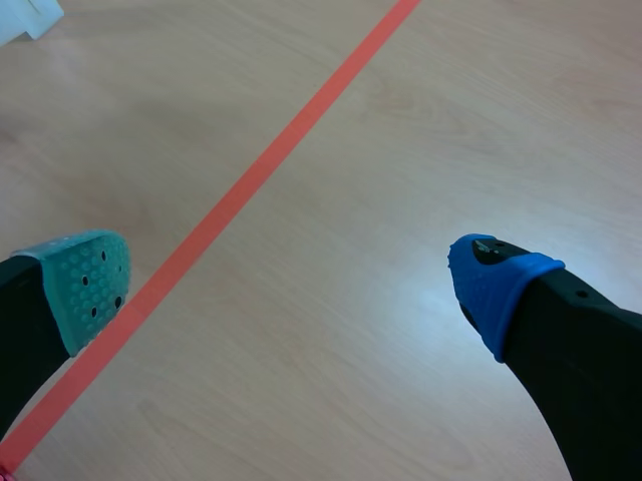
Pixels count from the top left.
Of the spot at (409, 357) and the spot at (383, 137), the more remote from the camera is the spot at (383, 137).
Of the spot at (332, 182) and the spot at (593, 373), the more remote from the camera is the spot at (332, 182).
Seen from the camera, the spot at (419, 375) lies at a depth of 11.0 in.
